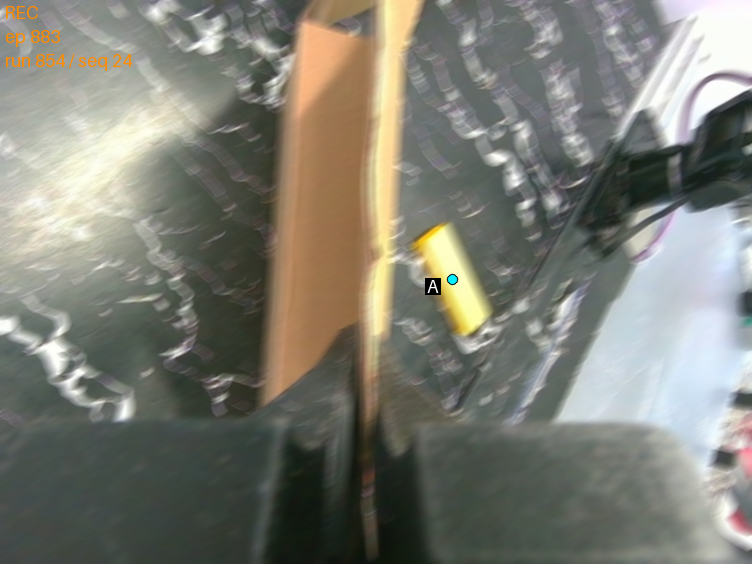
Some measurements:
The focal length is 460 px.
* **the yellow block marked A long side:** 9.2cm.
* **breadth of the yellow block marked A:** 3.4cm.
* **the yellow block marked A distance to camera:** 36.4cm.
